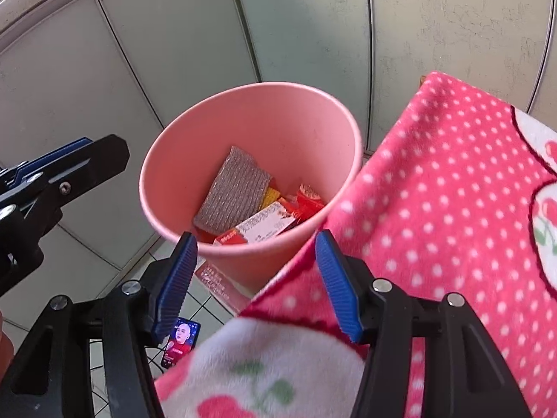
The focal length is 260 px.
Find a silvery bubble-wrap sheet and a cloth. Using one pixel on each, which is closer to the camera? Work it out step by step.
Silvery bubble-wrap sheet: at (237, 189), depth ~ 36.6 cm
Cloth: at (472, 199), depth ~ 15.1 cm
Compare the depths: 15.1 < 36.6
Closer: cloth
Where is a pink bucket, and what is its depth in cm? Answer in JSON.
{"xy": [299, 134], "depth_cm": 33.7}
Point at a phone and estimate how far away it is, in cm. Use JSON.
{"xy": [180, 343], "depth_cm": 53.7}
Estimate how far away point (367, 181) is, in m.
0.17
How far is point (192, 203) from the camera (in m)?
0.34
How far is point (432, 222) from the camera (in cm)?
15.2
